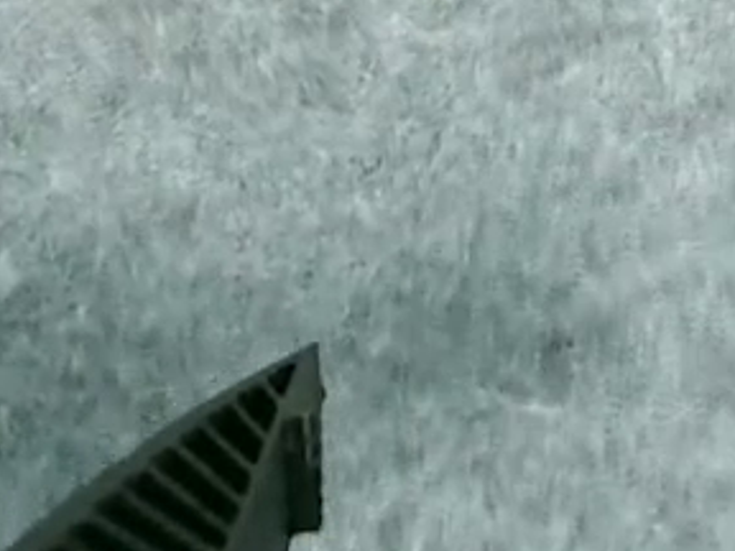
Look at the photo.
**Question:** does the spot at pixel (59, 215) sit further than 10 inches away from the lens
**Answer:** no

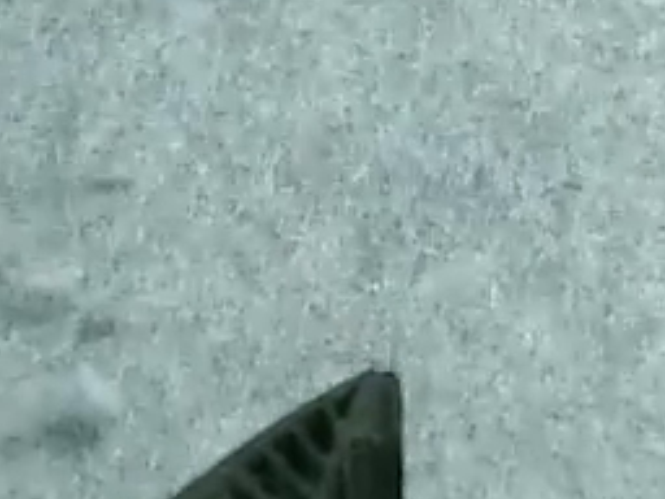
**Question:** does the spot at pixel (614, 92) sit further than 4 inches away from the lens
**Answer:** yes

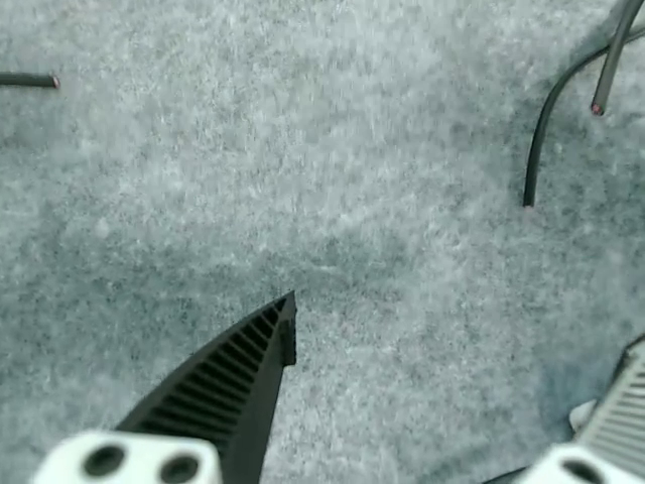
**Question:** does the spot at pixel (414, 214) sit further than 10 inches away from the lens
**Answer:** no

